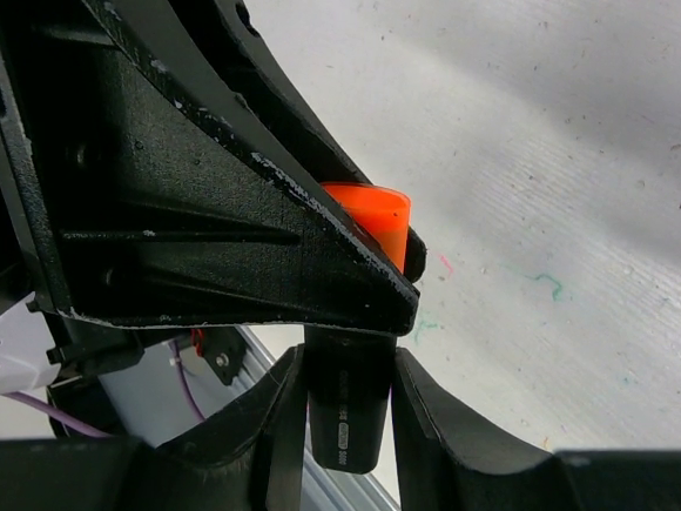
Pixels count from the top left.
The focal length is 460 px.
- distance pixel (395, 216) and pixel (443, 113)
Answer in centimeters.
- That's roughly 16.7 centimeters.
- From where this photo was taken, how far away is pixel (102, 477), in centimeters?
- Looks like 3.4 centimeters.
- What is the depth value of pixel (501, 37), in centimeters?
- Its depth is about 21.9 centimeters.
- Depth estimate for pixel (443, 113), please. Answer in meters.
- Around 0.251 meters.
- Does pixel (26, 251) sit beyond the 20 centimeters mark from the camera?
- No.
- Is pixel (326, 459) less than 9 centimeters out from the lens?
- No.
